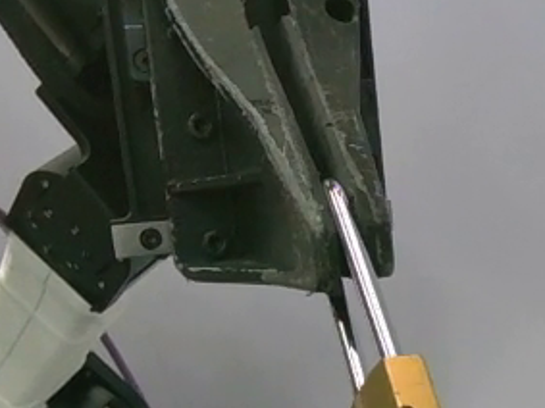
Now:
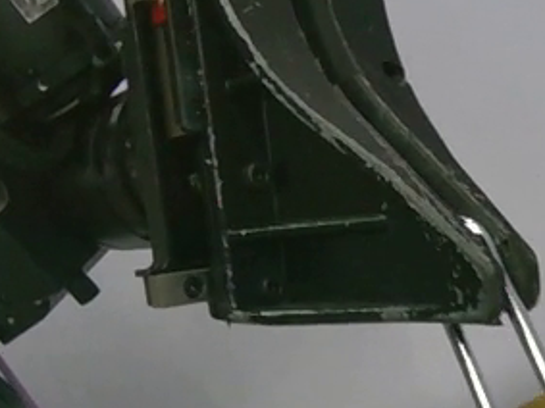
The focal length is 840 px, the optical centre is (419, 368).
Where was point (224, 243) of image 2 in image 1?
moved
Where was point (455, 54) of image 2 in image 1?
out of view
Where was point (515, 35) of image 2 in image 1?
out of view
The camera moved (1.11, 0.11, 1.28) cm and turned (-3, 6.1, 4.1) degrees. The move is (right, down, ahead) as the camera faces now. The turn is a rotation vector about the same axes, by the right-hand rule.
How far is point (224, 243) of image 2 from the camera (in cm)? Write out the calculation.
Same point in image 1: it moved, so can't triangulate
Depth by eye ≈ 21.8 cm
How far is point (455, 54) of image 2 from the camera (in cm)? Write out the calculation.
Same point in image 1: out of view, so can't triangulate
Depth by eye ≈ 69.4 cm
